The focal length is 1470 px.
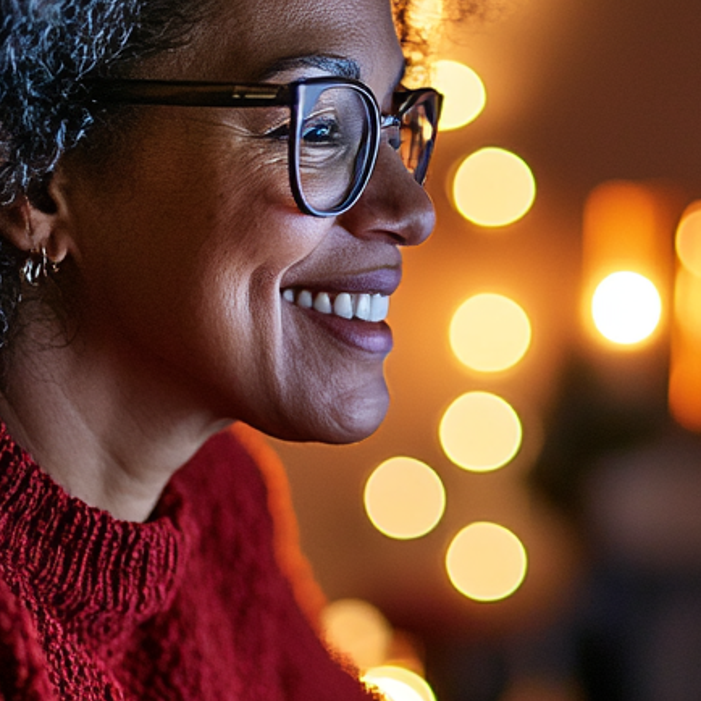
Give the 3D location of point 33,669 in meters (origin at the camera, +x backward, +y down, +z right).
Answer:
(-0.73, 0.15, -0.15)

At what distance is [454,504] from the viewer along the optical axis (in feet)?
7.67

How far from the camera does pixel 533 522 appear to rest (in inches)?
84.7

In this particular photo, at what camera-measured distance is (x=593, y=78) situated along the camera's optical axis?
2380 millimetres

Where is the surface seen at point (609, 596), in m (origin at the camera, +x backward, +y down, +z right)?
(-1.78, 0.30, 0.32)

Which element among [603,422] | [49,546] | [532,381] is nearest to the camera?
[49,546]

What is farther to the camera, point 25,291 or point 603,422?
point 603,422

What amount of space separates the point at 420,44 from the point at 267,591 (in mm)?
459

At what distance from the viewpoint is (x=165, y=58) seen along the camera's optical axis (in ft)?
2.92

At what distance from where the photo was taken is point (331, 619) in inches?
80.1

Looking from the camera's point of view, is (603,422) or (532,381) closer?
(603,422)

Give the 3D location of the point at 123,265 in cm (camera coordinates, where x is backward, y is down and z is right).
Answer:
(-90, -5, -13)

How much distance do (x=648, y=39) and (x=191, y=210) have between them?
1627mm

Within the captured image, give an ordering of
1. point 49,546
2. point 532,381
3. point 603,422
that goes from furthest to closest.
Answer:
point 532,381 → point 603,422 → point 49,546

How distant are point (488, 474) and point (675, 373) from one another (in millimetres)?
444

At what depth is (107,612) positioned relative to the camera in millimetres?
841

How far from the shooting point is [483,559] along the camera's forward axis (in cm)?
222

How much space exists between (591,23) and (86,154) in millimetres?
1632

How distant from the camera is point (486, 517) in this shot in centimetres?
231

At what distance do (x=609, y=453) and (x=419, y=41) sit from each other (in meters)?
0.83

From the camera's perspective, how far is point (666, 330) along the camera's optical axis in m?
1.99

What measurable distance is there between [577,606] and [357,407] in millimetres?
975
